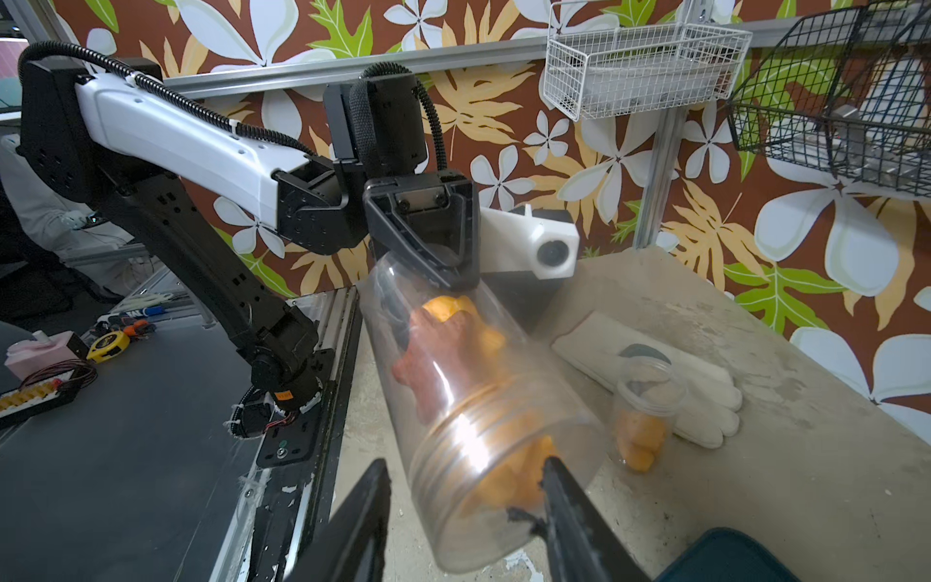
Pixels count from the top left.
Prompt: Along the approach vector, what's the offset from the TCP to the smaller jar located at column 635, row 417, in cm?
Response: Looks like 19.8 centimetres.

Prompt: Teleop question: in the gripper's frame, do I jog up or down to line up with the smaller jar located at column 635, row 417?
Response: Move down.

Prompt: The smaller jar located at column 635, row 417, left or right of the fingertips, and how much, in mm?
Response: My estimate is 184 millimetres to the right.

